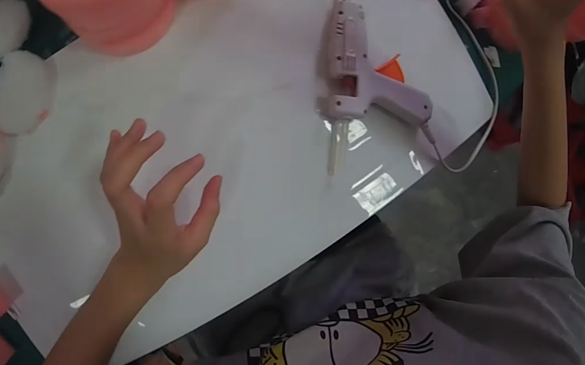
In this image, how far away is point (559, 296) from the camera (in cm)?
20.4

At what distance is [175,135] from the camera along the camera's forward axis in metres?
0.310

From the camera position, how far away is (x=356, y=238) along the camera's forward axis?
0.493 meters

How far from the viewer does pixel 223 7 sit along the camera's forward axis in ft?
1.026

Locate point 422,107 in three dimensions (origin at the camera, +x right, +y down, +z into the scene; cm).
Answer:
(13.3, -7.3, 34.1)

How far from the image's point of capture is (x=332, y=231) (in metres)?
0.347

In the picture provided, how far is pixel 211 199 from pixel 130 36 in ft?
0.493

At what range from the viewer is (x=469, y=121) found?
1.272 feet

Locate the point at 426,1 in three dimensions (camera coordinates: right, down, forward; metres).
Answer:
(0.166, -0.212, 0.367)

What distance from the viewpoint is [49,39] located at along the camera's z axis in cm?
26.7

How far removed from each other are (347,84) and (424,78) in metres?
0.108

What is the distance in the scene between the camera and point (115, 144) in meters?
0.208

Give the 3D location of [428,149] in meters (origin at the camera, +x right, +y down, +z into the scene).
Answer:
(0.149, -0.033, 0.368)

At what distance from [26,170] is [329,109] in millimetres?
297

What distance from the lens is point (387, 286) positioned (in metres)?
0.464
